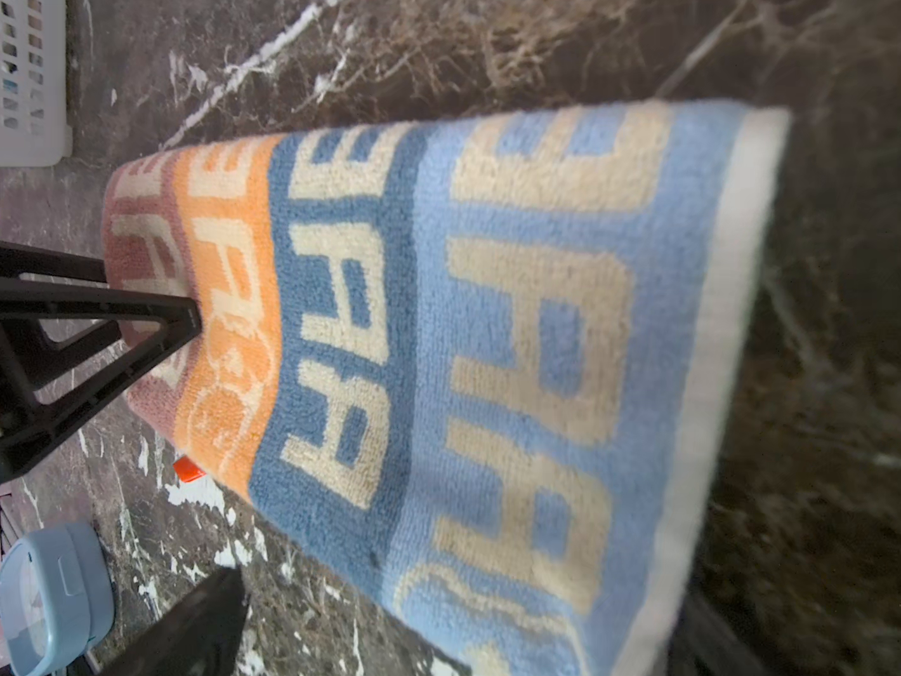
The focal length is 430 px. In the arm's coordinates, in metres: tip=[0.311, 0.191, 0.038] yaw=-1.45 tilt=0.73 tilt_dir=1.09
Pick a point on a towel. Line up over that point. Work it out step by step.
Towel: at (452, 381)
Where the gripper would land: (482, 555)
Gap right in the image ≈ -0.008 m
Gap up in the image ≈ 0.041 m
Image right, in the arm's axes = (cos(yaw), sin(yaw)) = (cos(-1.45), sin(-1.45)) = (0.121, -0.993)
Image up, in the arm's axes = (-sin(yaw), cos(yaw)) = (0.993, 0.121)
Move = gap right × image right + gap up × image up = -0.008 × (0.121, -0.993) + 0.041 × (0.993, 0.121) = (0.040, 0.013) m
New position = tip + move = (0.311, 0.191) + (0.040, 0.013) = (0.351, 0.204) m
Length of the move = √(0.040² + 0.013²) = 0.042 m
Already lined up (within 0.02 m)? 0.042 ≥ 0.02, so no
